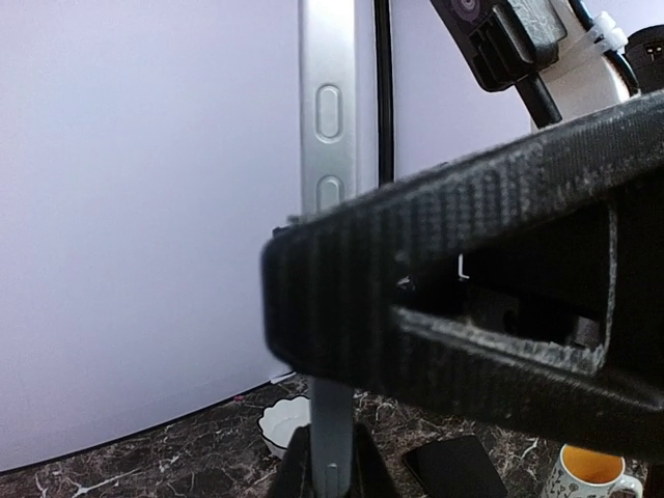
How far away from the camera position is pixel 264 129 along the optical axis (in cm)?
64.9

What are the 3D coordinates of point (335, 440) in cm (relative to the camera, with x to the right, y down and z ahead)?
(0.2, 3.8, 6.5)

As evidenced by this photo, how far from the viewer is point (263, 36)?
608 millimetres

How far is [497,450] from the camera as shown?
0.463 m

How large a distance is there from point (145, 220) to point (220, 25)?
376 millimetres

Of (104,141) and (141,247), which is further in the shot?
(141,247)

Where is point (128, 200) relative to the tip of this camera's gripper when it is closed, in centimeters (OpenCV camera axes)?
(-30.7, -13.1, 40.3)

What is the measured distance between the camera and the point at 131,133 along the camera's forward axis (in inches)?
18.94

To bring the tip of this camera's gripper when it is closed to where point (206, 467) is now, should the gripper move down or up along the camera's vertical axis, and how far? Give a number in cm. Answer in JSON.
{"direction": "down", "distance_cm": 27.5}

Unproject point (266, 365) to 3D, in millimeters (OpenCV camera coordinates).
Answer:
(-121, 242, 719)

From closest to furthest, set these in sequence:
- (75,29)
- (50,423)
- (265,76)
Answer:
(75,29) < (50,423) < (265,76)

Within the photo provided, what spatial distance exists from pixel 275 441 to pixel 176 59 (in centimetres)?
64.6

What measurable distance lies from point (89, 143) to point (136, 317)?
0.942ft

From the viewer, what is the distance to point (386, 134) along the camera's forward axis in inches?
34.08

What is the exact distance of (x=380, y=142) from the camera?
0.880 meters

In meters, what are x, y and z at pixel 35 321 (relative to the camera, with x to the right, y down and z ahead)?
(-0.431, 0.106, 0.406)

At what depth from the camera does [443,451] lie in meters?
0.473

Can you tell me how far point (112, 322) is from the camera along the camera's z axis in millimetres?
495

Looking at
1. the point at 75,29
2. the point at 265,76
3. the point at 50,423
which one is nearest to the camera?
the point at 75,29

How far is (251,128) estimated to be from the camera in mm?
630

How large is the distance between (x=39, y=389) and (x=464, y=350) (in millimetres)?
627

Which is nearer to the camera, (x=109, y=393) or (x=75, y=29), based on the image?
(x=75, y=29)

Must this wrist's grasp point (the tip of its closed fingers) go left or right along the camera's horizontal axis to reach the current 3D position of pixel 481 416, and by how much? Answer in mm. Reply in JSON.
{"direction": "right", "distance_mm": 18}

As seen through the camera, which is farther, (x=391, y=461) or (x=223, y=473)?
(x=391, y=461)

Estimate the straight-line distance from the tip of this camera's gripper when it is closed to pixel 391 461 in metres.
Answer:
0.475

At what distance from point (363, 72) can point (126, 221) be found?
0.644m

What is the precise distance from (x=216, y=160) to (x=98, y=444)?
55.2 centimetres
